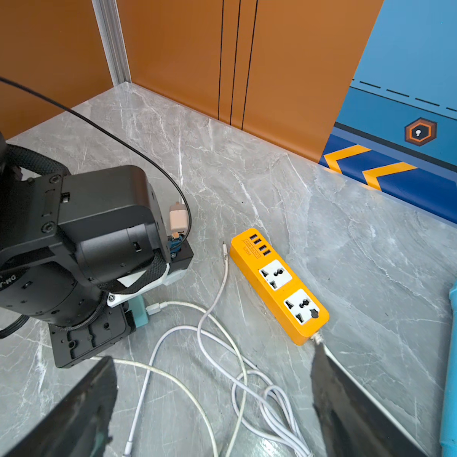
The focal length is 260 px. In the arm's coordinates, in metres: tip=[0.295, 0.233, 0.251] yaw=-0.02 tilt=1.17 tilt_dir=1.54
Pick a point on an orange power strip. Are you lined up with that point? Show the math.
Orange power strip: at (301, 313)
Where the gripper would land if lowered straight down: (211, 427)
Gap right in the picture ≈ 0.110 m
Gap up in the picture ≈ 0.107 m
Picture right, in the arm's axes = (cos(yaw), sin(yaw)) = (cos(-0.02), sin(-0.02)) = (1.000, -0.020)
Picture up, in the arm's axes = (-sin(yaw), cos(yaw)) = (0.020, 1.000)
Move = gap right × picture right + gap up × picture up = 0.110 × (1.000, -0.020) + 0.107 × (0.020, 1.000) = (0.112, 0.105) m
Goal = tip + move = (0.295, 0.233) + (0.112, 0.105) = (0.407, 0.338) m
Length of the move = √(0.112² + 0.105²) = 0.154 m
Lined up (within 0.02 m)? 0.154 ≥ 0.02, so no
